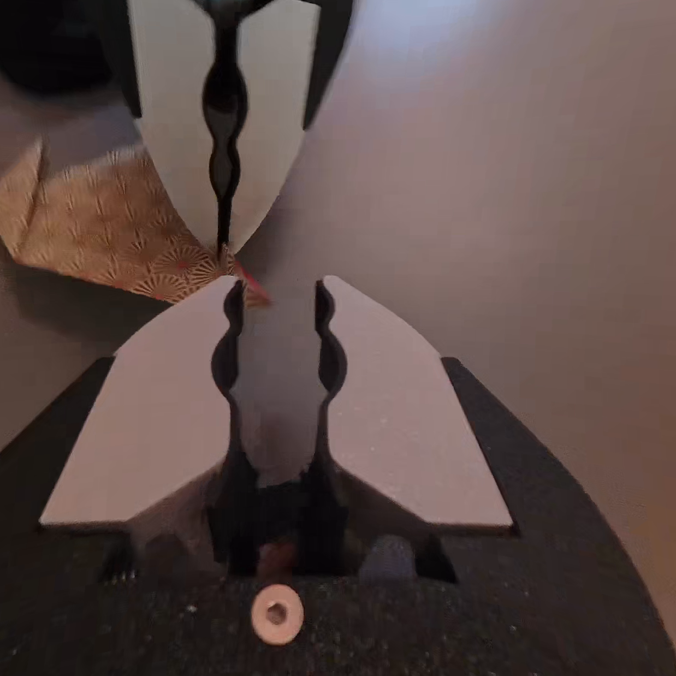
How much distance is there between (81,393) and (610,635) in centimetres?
8.7

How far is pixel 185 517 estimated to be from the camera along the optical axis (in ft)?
0.220

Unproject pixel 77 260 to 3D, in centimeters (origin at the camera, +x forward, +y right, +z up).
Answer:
(17.9, -11.6, 3.5)

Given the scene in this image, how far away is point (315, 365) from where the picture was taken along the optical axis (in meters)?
0.192

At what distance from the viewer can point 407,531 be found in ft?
0.222

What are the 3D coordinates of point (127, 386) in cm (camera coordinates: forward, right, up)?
(8.3, -4.2, -0.9)

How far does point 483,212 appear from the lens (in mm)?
218

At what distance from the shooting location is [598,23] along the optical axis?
0.837 ft

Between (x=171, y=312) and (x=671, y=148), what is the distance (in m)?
0.256

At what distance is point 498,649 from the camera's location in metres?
0.052

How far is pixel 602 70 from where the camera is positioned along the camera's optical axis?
0.245 metres

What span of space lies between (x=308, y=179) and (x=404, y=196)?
49 millimetres

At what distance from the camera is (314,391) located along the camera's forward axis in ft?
0.619

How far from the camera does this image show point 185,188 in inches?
5.90

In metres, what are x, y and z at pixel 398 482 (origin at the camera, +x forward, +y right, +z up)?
(0.072, 0.009, -0.022)

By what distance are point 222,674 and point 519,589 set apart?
38 mm
